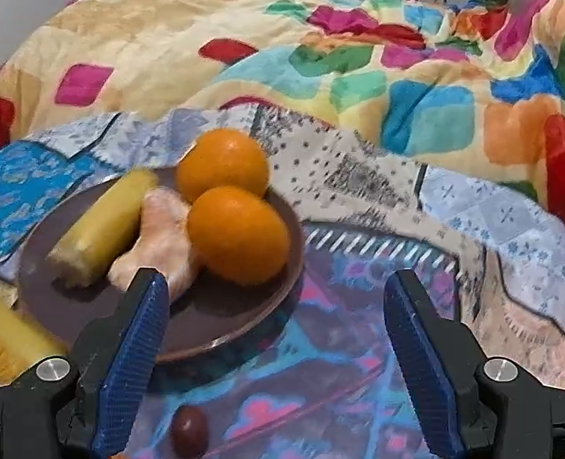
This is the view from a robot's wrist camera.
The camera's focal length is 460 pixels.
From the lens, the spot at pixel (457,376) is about 8 centimeters away.
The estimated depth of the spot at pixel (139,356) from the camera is 9 centimeters.
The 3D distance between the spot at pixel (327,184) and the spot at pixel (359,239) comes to 14 centimeters.
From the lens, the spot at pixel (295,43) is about 76 centimeters away.
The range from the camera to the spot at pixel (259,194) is 32 centimeters.
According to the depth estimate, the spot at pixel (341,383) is 24 centimeters from the camera.
